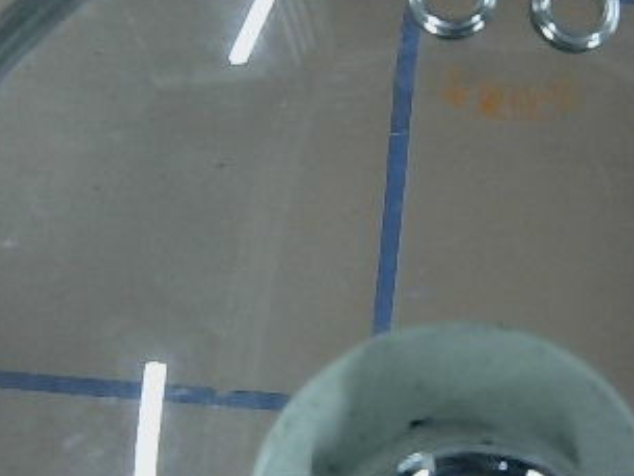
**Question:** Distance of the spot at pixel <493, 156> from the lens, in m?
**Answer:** 0.505 m

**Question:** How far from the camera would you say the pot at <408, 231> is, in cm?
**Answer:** 51.6 cm

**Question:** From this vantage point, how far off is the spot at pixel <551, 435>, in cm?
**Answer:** 16.0 cm

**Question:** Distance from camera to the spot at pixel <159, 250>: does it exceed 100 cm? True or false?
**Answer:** false

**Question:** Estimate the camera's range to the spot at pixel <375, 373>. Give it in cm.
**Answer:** 16.6 cm

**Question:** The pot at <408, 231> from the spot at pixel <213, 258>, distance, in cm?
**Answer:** 10.4 cm

